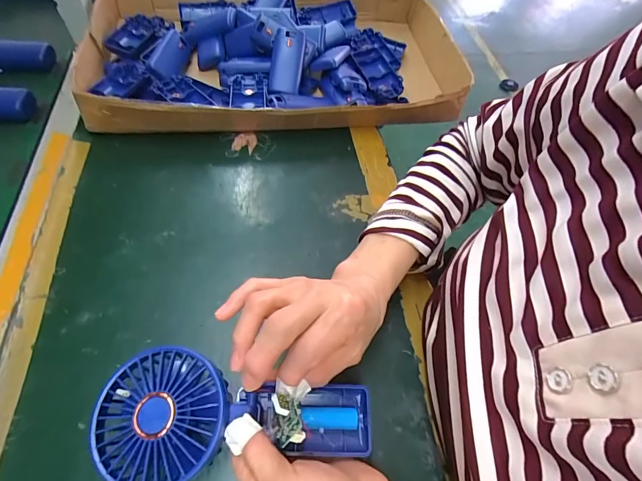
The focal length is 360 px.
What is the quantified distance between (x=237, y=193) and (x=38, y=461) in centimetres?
29.5

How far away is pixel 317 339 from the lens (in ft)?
0.732

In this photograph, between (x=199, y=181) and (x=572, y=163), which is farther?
(x=199, y=181)

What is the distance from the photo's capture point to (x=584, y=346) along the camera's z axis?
7.12 inches

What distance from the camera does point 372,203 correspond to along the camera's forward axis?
43.2cm

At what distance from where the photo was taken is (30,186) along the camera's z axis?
1.317ft

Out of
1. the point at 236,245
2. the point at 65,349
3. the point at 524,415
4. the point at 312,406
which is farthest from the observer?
the point at 236,245

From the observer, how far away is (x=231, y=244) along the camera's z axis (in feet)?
1.266

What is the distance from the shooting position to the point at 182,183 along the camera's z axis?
16.70 inches

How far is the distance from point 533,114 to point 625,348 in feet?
0.620

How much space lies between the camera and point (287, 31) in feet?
1.619

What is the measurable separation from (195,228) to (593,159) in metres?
0.346

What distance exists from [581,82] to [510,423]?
225mm

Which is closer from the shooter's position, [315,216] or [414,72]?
[315,216]

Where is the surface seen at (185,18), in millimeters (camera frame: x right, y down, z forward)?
(-234, -383, 609)

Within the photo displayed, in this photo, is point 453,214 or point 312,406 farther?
point 453,214

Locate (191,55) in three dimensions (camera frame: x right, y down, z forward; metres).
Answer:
(-0.204, -0.291, 0.556)

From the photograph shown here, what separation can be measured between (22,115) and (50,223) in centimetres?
20.4

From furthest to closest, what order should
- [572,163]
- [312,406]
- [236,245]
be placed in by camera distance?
1. [236,245]
2. [312,406]
3. [572,163]

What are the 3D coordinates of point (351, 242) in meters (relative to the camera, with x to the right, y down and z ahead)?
(0.033, 0.002, 0.400)

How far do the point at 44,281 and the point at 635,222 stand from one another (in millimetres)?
454

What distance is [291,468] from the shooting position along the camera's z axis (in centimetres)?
20.9

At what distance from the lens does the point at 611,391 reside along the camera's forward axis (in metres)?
0.164
